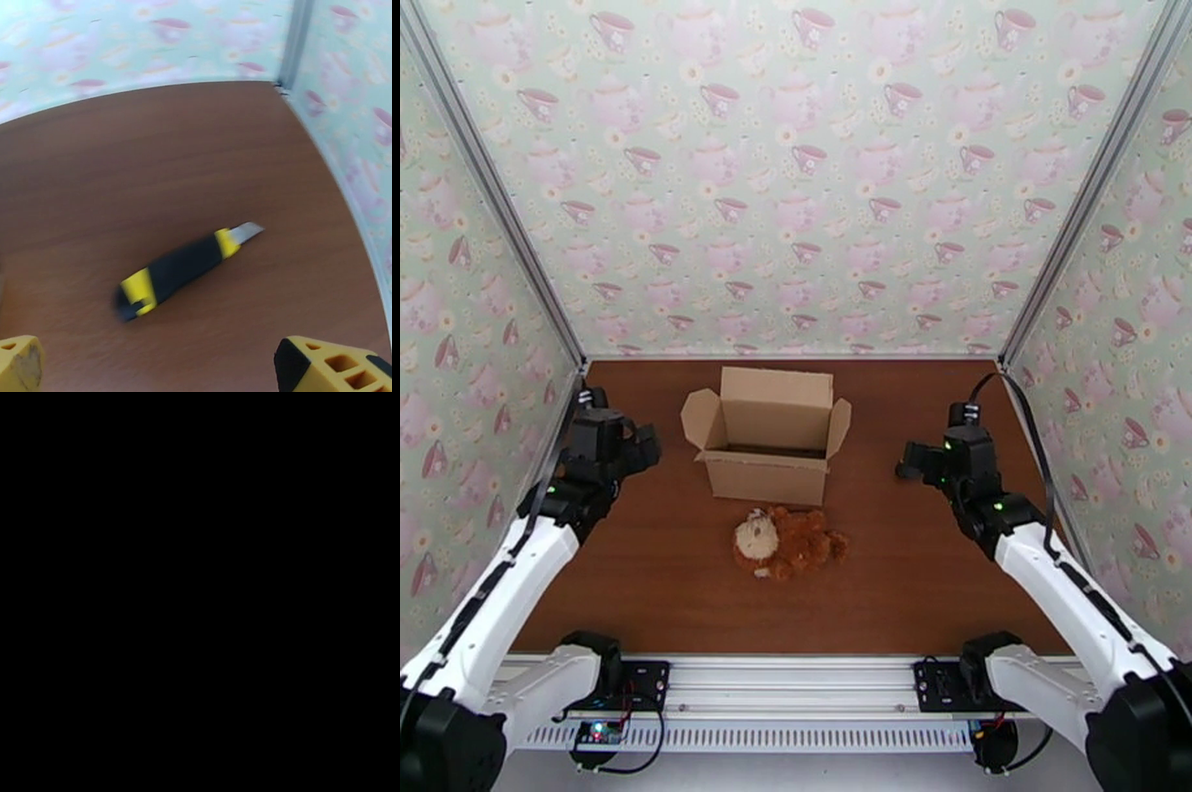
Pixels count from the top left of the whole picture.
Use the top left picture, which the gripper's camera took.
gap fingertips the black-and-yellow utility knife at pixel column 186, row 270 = 17.5 cm
